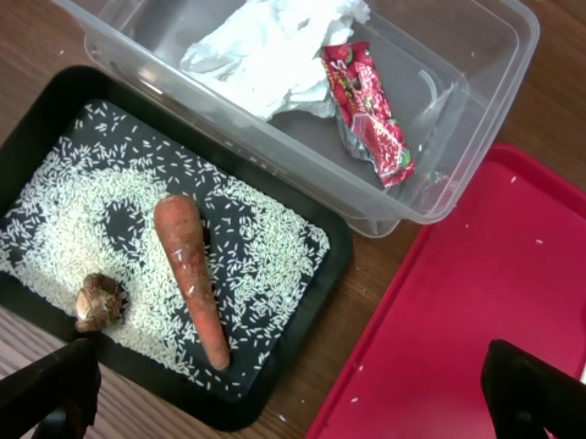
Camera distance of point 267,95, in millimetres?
331 mm
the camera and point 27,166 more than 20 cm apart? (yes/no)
yes
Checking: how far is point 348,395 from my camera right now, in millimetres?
341 mm
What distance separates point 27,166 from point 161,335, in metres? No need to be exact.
0.18 m
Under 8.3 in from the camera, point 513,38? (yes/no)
no
